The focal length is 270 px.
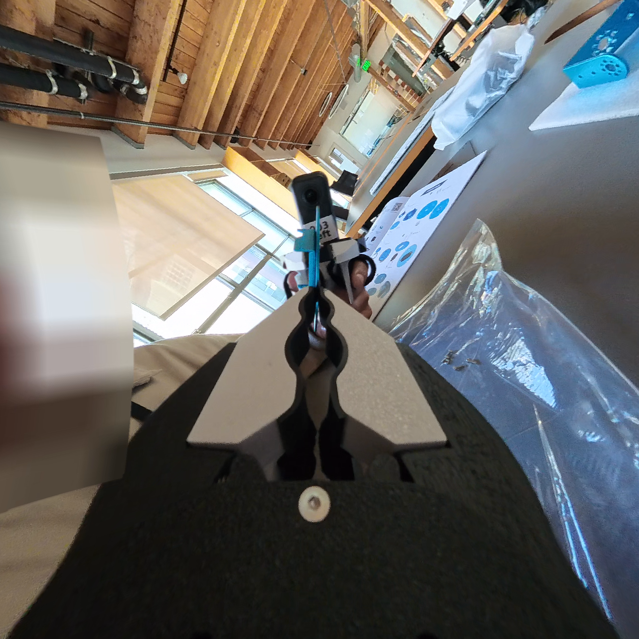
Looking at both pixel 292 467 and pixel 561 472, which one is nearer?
pixel 561 472

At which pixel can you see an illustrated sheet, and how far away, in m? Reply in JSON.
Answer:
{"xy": [425, 221], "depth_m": 0.412}

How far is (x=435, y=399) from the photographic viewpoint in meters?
0.075

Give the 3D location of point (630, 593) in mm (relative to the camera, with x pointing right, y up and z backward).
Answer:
(93, -82, -80)

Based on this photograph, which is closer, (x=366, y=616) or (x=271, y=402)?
(x=366, y=616)

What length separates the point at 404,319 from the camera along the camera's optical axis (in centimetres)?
28.9

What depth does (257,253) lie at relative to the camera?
4001mm

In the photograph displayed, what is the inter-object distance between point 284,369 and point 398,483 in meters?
0.045

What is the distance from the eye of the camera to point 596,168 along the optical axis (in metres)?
0.184

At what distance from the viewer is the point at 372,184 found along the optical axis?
1452 mm

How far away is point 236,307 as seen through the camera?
2.902 metres

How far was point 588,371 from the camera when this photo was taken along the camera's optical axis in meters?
0.121

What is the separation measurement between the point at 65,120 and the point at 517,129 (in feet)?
13.213

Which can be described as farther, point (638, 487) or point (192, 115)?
point (192, 115)

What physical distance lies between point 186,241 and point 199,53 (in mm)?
2963

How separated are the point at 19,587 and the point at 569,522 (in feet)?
1.239

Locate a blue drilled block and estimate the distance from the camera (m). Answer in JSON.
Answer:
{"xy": [601, 65], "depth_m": 0.211}

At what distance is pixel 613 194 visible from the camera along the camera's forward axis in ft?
0.531

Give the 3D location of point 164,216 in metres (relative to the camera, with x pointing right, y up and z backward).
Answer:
(-1.627, 1.079, -2.809)
